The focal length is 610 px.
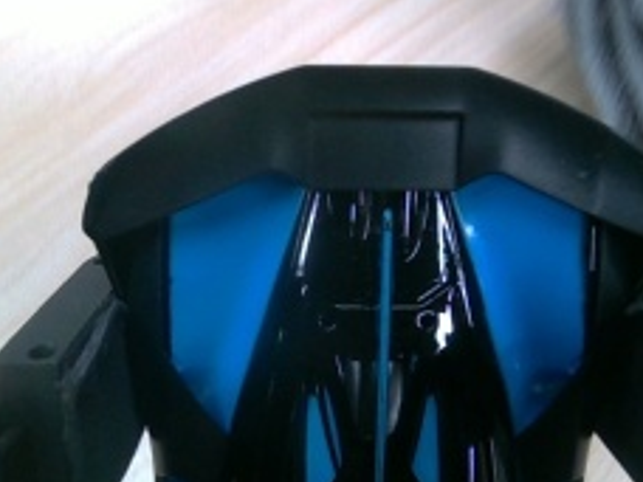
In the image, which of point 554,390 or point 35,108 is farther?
point 35,108

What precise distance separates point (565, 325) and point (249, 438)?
41mm

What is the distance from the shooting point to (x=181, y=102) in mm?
215

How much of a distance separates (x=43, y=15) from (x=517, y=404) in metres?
0.222

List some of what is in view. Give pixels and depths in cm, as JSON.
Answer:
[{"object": "blue-and-black toy car", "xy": [382, 272], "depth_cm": 7.1}]

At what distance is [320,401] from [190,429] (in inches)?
0.68

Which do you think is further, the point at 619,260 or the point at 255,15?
the point at 255,15

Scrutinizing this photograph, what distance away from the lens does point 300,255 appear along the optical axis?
7.1 centimetres

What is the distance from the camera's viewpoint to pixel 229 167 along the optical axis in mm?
67

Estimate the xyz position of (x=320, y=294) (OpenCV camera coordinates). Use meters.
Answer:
(0.000, 0.006, 0.072)

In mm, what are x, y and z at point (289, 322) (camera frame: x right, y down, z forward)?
(-4, 10, 73)

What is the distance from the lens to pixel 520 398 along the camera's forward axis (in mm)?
76

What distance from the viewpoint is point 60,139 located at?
0.207 m

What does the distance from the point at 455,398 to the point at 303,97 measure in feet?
0.132

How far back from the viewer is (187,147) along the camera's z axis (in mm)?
68

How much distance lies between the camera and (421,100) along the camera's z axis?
0.208 feet

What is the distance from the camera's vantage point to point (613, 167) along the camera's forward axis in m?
0.068
